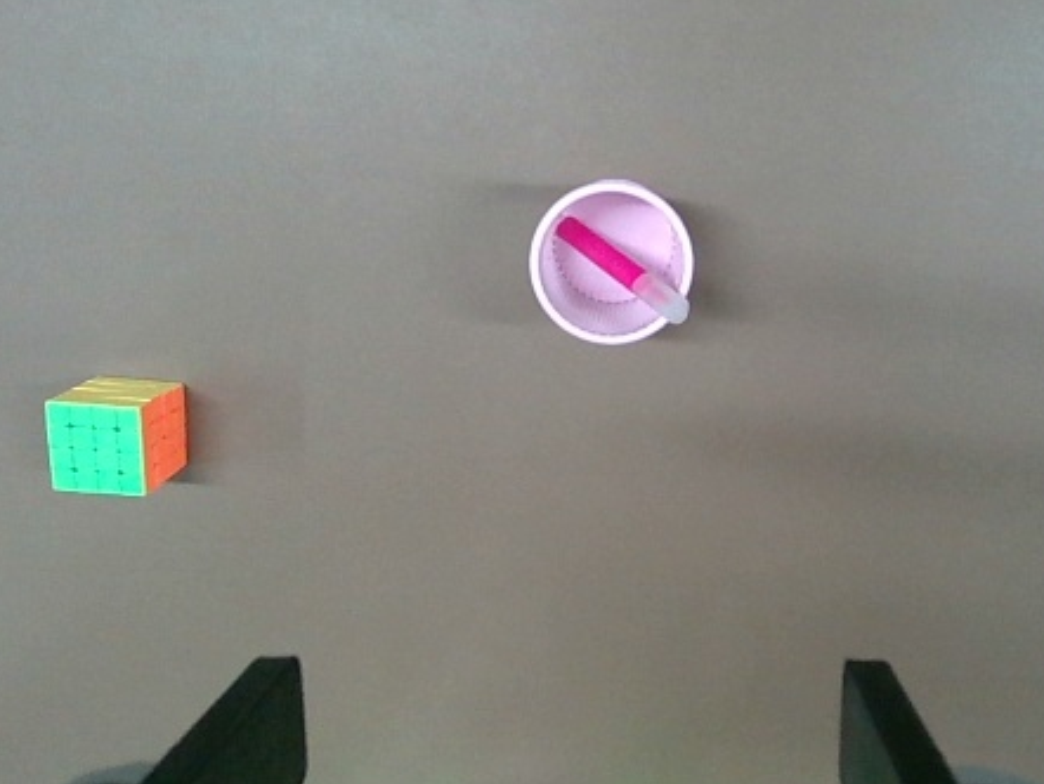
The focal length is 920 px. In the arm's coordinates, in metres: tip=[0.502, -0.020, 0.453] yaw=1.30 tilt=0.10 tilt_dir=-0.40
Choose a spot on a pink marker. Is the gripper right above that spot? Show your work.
Pink marker: at (603, 253)
Where the gripper would land: (625, 337)
Gap right in the picture ≈ -0.010 m
Gap up in the picture ≈ 0.059 m
Picture right, in the arm's axes = (cos(yaw), sin(yaw)) = (cos(1.30), sin(1.30)) = (0.267, 0.964)
Picture up, in the arm's axes = (-sin(yaw), cos(yaw)) = (-0.964, 0.267)
Move = gap right × picture right + gap up × picture up = -0.010 × (0.267, 0.964) + 0.059 × (-0.964, 0.267) = (-0.060, 0.006) m
New position = tip + move = (0.502, -0.020) + (-0.060, 0.006) = (0.442, -0.014) m
Distance to move = √((-0.060)² + 0.006²) = 0.060 m
Lined up (within 0.02 m)? 0.060 ≥ 0.02, so no
